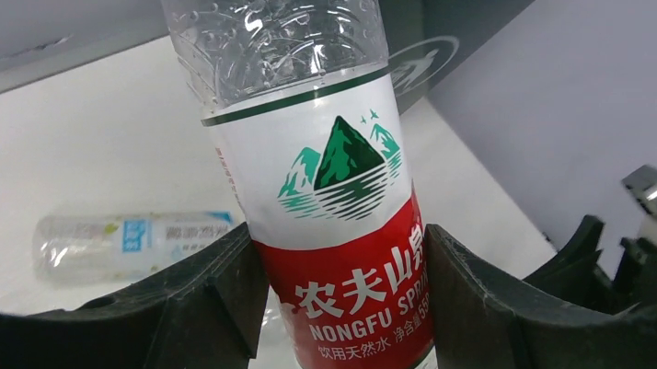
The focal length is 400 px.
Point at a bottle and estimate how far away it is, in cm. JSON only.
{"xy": [275, 21], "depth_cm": 9.8}
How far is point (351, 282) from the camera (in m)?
0.112
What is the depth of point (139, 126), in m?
0.480
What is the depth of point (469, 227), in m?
0.645
